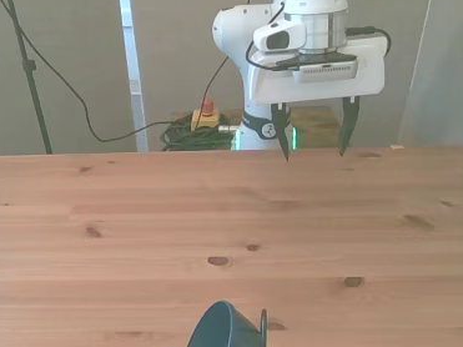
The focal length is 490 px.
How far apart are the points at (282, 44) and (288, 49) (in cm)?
1.1
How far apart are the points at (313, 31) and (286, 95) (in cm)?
10.0
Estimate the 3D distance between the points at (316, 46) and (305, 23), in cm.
3.5
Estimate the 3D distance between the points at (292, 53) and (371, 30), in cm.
11.7
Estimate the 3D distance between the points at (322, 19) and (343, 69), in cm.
9.0
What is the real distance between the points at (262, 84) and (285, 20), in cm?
9.1
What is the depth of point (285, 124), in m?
0.743
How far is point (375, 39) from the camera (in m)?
0.693
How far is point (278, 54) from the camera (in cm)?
68.1
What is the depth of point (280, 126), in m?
0.745
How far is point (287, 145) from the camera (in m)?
0.758
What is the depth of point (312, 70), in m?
0.702
